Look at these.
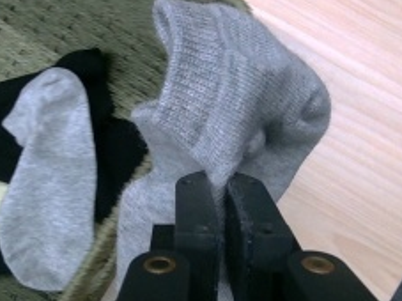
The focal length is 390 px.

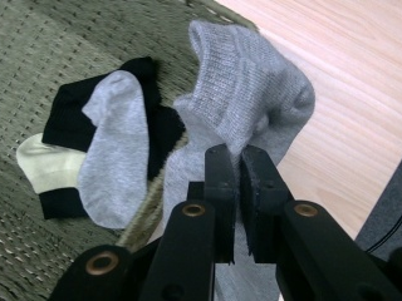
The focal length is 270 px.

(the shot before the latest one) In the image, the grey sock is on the left.
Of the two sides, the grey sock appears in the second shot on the left.
